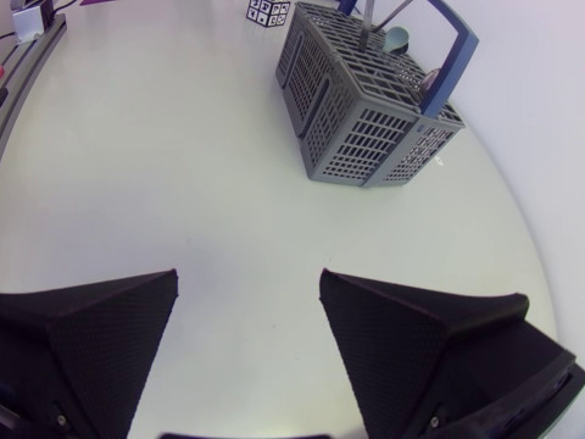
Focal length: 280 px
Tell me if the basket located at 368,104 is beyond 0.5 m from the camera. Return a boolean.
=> false
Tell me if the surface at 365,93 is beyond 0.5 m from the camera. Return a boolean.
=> false
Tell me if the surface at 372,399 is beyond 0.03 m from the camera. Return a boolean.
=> true
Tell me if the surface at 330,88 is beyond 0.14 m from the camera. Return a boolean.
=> true
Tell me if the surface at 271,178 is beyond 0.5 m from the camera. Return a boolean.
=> false
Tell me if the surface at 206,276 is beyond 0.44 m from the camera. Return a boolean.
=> false
